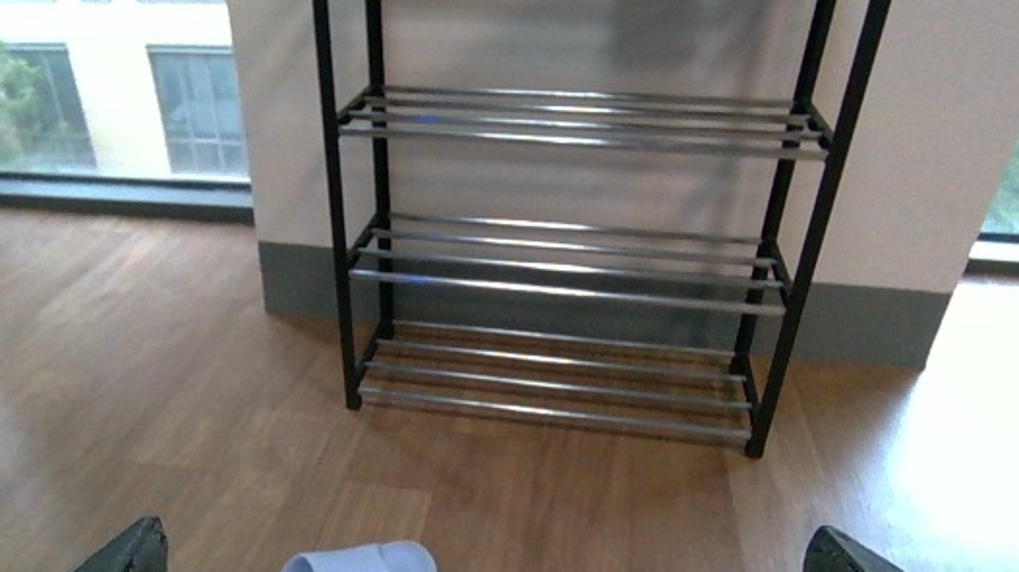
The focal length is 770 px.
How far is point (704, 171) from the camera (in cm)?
100.4
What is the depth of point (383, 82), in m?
0.972
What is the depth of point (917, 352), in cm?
106.1
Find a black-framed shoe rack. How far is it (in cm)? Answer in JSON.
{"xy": [700, 393], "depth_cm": 101.4}
